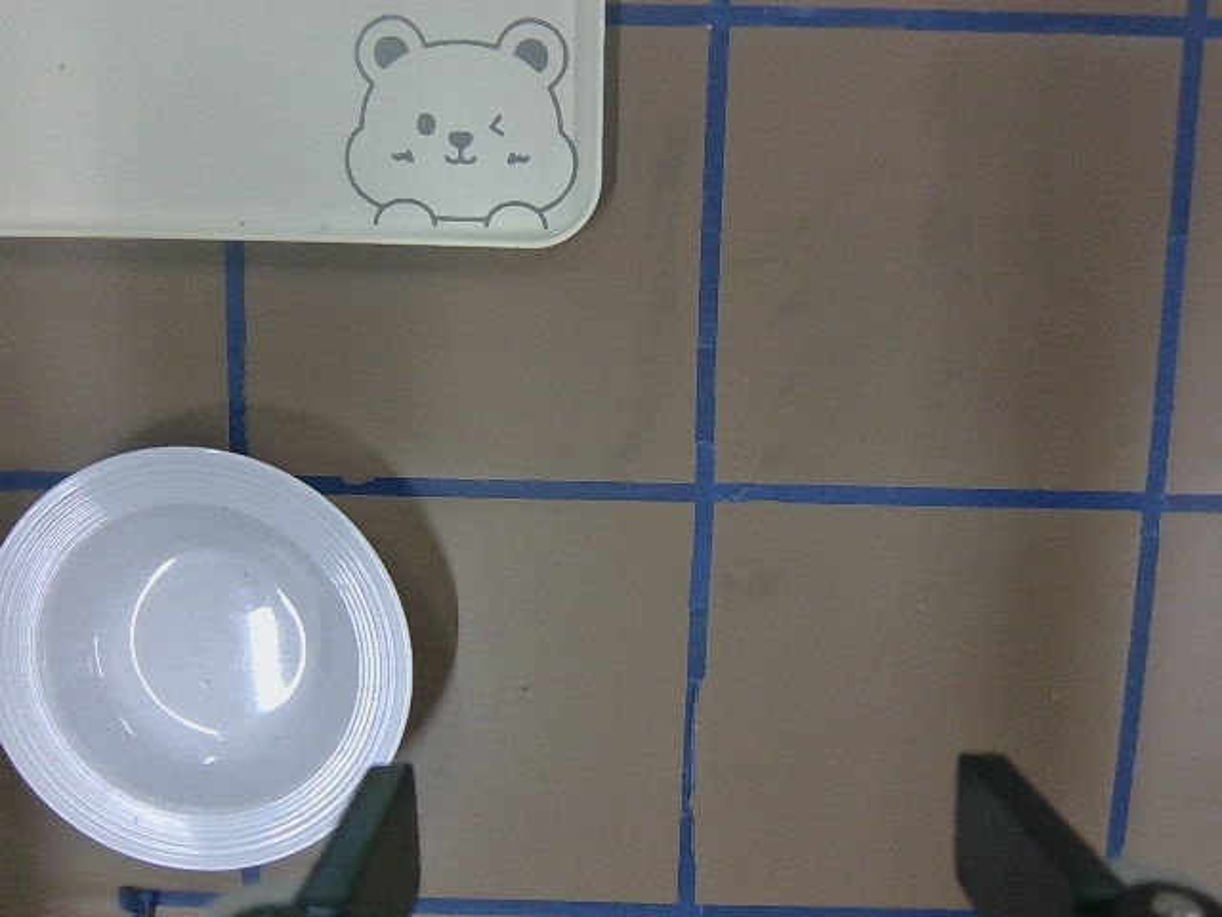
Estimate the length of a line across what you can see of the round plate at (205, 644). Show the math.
Real size ~ 22.2 cm
Opposite edges: (206, 449), (206, 868)
Apparent size = 868 - 449 = 419 px
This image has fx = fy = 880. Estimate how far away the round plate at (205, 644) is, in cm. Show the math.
Depth = focal length * real size / apparent size = 880 * 22.2 / 419 = 46.6 cm
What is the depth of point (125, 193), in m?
0.443
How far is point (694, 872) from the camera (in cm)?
49.5
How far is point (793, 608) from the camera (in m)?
0.475
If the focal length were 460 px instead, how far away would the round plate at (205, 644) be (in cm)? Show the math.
Depth = focal length * real size / apparent size = 460 * 22.2 / 419 = 24.4 cm
